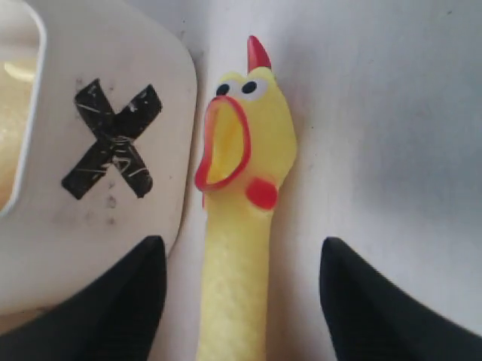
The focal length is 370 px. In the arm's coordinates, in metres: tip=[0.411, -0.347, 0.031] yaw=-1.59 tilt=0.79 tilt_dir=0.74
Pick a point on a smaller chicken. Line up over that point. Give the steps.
Smaller chicken: at (250, 139)
Where the gripper would land: (310, 254)
Error right in the picture ≈ -0.004 m
Error up in the picture ≈ 0.043 m
Picture right, in the arm's axes = (cos(yaw), sin(yaw)) = (cos(-1.59), sin(-1.59)) = (-0.019, -1.000)
Picture up, in the arm's axes = (-sin(yaw), cos(yaw)) = (1.000, -0.019)
Move = error right * picture right + error up * picture up = -0.004 * (-0.019, -1.000) + 0.043 * (1.000, -0.019) = (0.043, 0.003) m
Goal = tip + move = (0.411, -0.347) + (0.043, 0.003) = (0.454, -0.344) m
Distance to move = sqrt(0.043^2 + 0.003^2) = 0.043 m
Lined up already (within 0.02 m)? 0.043 >= 0.02, so no
